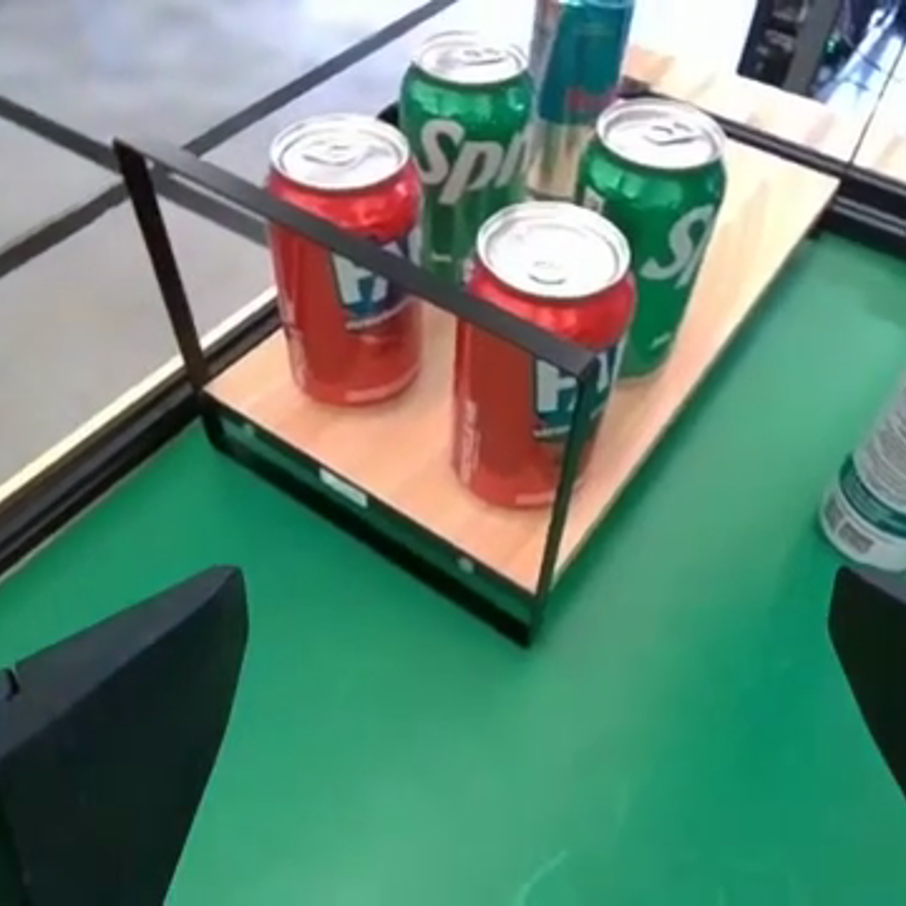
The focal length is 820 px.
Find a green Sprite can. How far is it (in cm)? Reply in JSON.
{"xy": [650, 164], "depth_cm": 33.9}
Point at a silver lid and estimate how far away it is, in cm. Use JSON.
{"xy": [549, 247], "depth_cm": 29.6}
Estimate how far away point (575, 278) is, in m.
0.29
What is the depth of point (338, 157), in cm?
32.7
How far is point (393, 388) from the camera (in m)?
0.40
